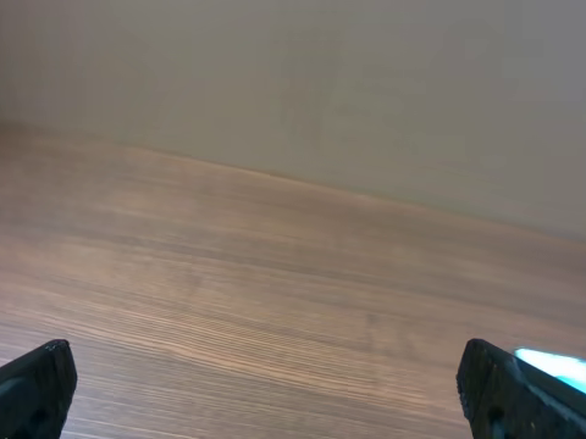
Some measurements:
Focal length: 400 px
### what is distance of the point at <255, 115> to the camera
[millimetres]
598 mm.

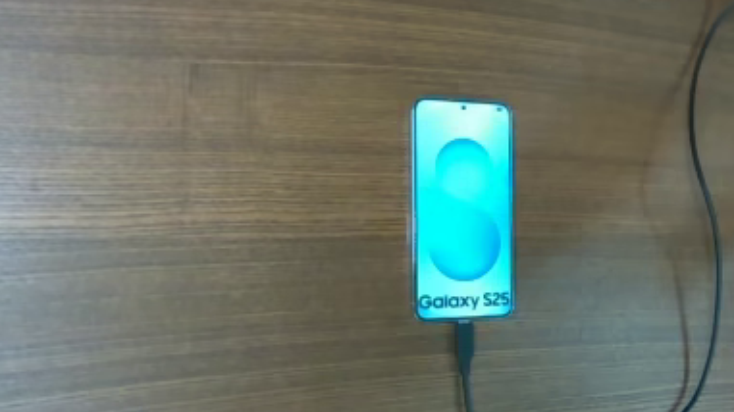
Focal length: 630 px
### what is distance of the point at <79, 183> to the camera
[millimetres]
374 mm.

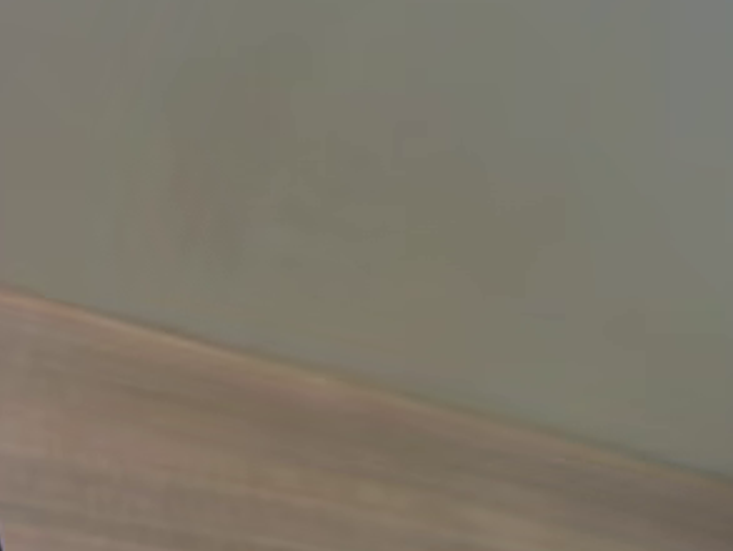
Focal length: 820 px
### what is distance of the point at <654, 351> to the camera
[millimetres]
715 mm.

